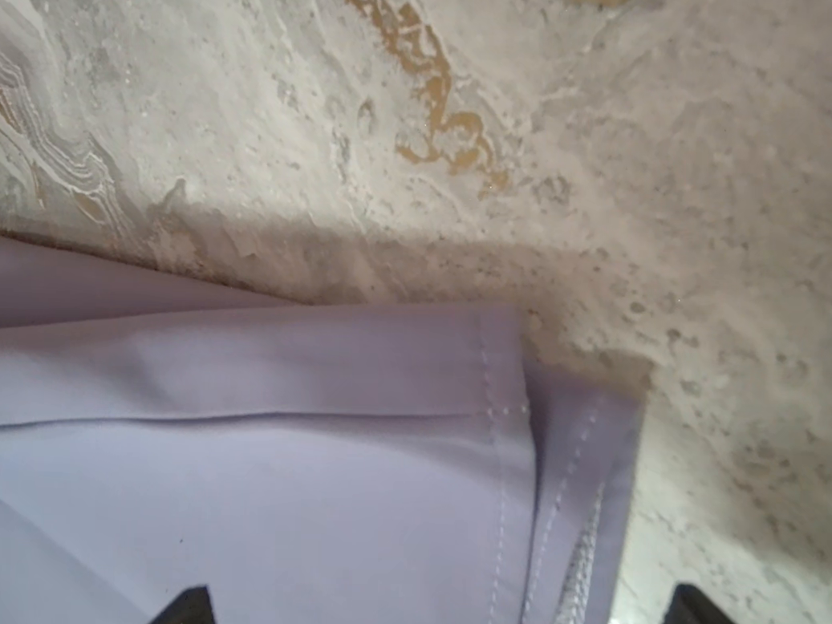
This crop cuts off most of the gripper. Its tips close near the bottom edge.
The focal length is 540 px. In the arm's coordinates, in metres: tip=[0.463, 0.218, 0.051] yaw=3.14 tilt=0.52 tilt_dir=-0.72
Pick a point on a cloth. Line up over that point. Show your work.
Cloth: at (185, 455)
Where the gripper would land: (491, 524)
Offset right in the image ≈ -0.094 m
Offset up in the image ≈ 0.001 m
Image right, in the arm's axes = (cos(yaw), sin(yaw)) = (cos(3.14), sin(3.14)) = (-1.000, 0.002)
Image up, in the arm's axes = (-sin(yaw), cos(yaw)) = (-0.002, -1.000)
Move = offset right · image right + offset up · image up = -0.094 · (-1.000, 0.002) + 0.001 · (-0.002, -1.000) = (0.094, -0.001) m
New position = tip + move = (0.463, 0.218) + (0.094, -0.001) = (0.557, 0.217) m
Distance to move = √(0.094² + (-0.001)²) = 0.094 m
Lined up before moving (within 0.02 m)? 0.094 ≥ 0.02, so no
